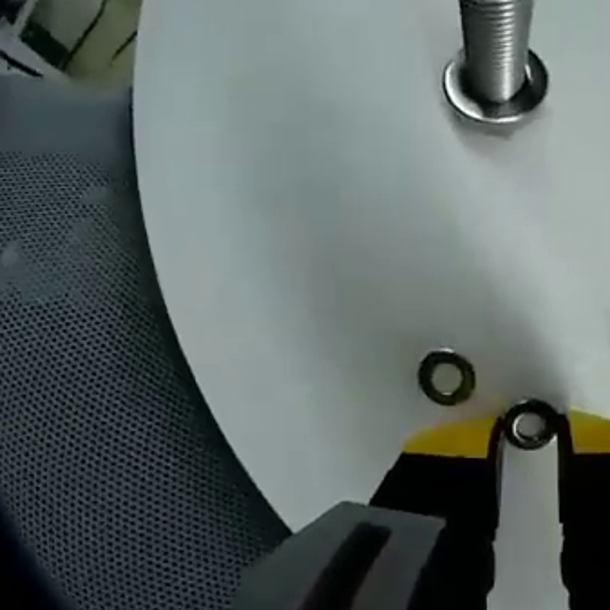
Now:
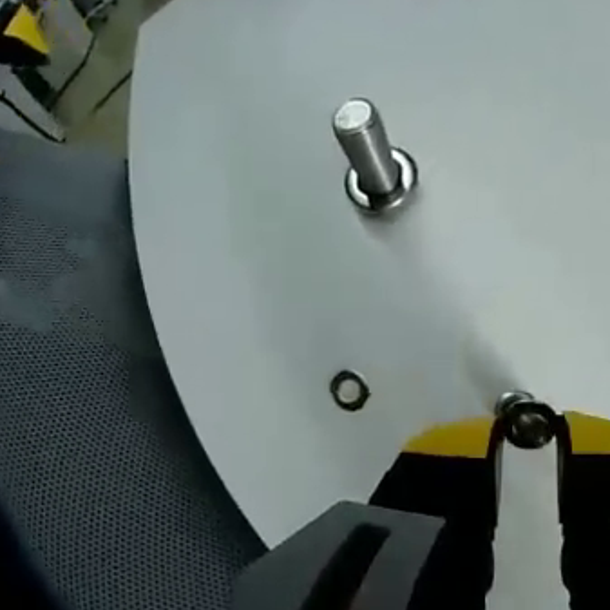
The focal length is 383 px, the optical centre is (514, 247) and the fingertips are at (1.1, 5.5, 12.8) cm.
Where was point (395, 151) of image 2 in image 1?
[526, 48]
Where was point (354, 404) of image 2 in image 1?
[454, 396]
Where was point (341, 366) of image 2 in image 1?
[431, 346]
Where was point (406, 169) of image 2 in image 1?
[533, 75]
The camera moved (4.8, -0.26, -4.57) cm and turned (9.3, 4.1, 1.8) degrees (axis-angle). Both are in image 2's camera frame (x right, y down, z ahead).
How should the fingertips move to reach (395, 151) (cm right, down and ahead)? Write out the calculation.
Same point in image 1: (526, 48)
Lens distortion: significant, but it mostly cancels in the depth
With the camera's turn undone = (526, 48) rotated by (-9.3, -4.1, -1.8) degrees = (494, 121)
Parallax in x = 494 - 395 = 99 px
Pixels from centre = 494 - 514 = -20 px
Depth = (focal length × move right - pixels from centre × move ahead) / parallax = (383 × 4.8 - (-20) × (-4.57)) / 99 = (1838.4 - 91.4) / 99 = 1747 / 99 = 17.6 cm
Right of the camera ≈ -5.8 cm
Down from the camera ≈ -4.7 cm
From the fingertips = (right, down, depth) - fingertips = (-5.8, -4.7, 17.6) - (1.1, 5.5, 12.8) = (-6.9, -10.2, 4.8) cm
Between the fingers? no
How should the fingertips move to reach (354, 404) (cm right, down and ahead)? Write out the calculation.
Same point in image 1: (454, 396)
Lens distortion: too large to triangulate
Estimated depth ≈ 15.7 cm
Right of the camera ≈ -7.5 cm
Down from the camera ≈ 7.4 cm
From the fingertips = (right, down, depth) - fingertips = (-7.5, 7.4, 15.7) - (1.1, 5.5, 12.8) = (-8.6, 1.9, 2.9) cm
Between the fingers? no
